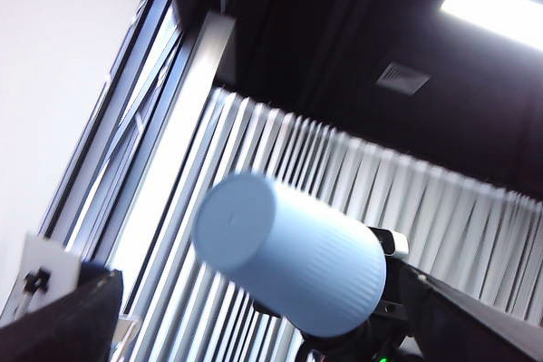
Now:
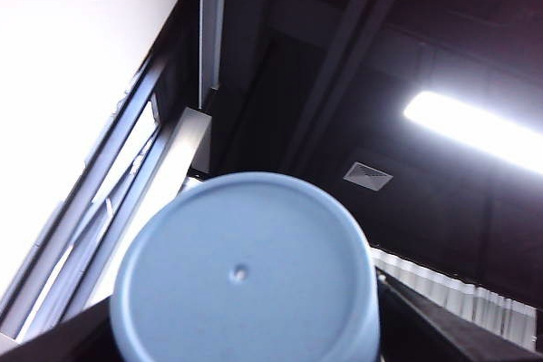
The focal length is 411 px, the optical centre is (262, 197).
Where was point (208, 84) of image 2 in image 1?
out of view
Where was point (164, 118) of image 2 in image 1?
[186, 24]
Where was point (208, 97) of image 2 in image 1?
out of view
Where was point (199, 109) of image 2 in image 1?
[222, 12]
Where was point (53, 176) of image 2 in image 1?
[80, 92]
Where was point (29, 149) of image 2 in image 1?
[54, 65]
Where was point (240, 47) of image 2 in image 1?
out of view
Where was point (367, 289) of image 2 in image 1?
moved
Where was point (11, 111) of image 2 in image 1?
[31, 27]
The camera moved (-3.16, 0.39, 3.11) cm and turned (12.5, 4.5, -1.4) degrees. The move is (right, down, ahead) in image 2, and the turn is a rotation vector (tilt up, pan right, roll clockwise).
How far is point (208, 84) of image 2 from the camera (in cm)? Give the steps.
Match in image 1: out of view, so can't triangulate
Depth by eye ~ 310.3 cm
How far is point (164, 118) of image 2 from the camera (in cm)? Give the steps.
Match in image 1: (186, 24)
Lens distortion: small
Without the rotation = (186, 24) rotated by (-12.5, -4.5, 1.4) degrees = (161, 118)
Shift in x = 161 - 164 = -3 px, too small to triangulate
Depth by eye ~ 304.5 cm
